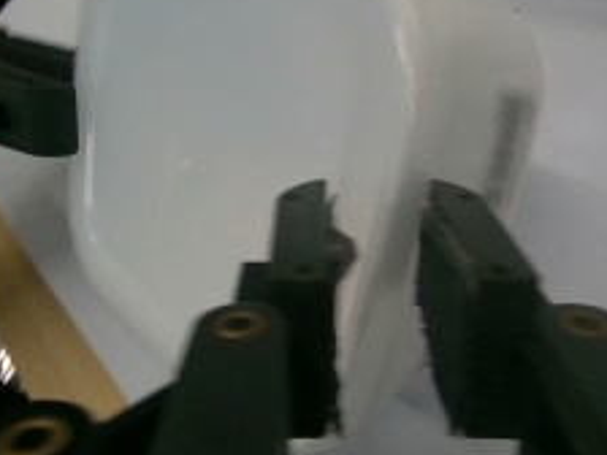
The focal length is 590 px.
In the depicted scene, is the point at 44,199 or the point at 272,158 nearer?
the point at 272,158

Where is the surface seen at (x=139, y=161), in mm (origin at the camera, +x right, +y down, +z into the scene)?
(-47, -19, 169)

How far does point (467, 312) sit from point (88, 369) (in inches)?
8.47

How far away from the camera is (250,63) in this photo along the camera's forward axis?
123mm

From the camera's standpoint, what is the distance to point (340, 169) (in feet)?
0.337

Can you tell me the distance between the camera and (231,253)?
0.142m

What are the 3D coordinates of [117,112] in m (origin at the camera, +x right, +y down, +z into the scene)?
(-0.054, -0.034, 0.173)

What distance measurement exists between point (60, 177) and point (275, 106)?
0.768 feet

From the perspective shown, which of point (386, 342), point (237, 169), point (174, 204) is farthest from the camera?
point (174, 204)

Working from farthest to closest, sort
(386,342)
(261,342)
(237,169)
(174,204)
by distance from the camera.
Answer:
(174,204)
(237,169)
(386,342)
(261,342)

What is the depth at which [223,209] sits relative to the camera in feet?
0.468

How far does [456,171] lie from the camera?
0.113 m

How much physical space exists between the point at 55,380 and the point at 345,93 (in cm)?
21.9

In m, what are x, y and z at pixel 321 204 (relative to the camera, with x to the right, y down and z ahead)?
(0.003, -0.004, 0.096)

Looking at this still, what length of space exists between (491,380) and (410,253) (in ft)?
0.105

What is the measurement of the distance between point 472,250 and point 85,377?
0.704 ft

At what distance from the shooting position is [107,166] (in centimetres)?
18.0

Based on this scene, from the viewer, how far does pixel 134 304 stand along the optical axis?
17.9 centimetres

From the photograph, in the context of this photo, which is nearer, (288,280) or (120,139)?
(288,280)

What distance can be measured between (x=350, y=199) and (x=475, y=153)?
3.4cm

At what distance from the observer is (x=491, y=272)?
0.244 ft

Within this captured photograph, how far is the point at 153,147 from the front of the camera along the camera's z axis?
0.165m
